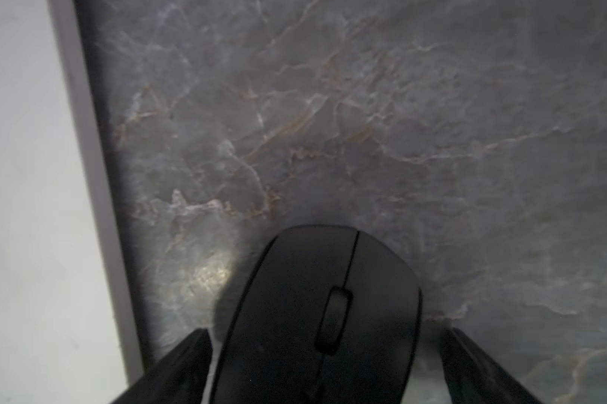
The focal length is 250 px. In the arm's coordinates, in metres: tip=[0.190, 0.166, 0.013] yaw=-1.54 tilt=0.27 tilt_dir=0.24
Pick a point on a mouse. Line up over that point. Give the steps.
Mouse: at (339, 389)
Going straight down, the gripper lands at: (326, 344)
Offset right in the picture: about 0.005 m
Offset up in the picture: about 0.003 m
Picture right, in the arm's axes = (cos(yaw), sin(yaw)) = (cos(-1.54), sin(-1.54)) = (0.031, -1.000)
Picture up, in the arm's axes = (-sin(yaw), cos(yaw)) = (1.000, 0.031)
Move = offset right * picture right + offset up * picture up = 0.005 * (0.031, -1.000) + 0.003 * (1.000, 0.031) = (0.003, -0.005) m
Target = tip + move = (0.190, 0.166) + (0.003, -0.005) = (0.193, 0.161) m
Distance to move = sqrt(0.003^2 + (-0.005)^2) = 0.006 m
Already lined up (within 0.02 m)? 0.006 < 0.02, so yes
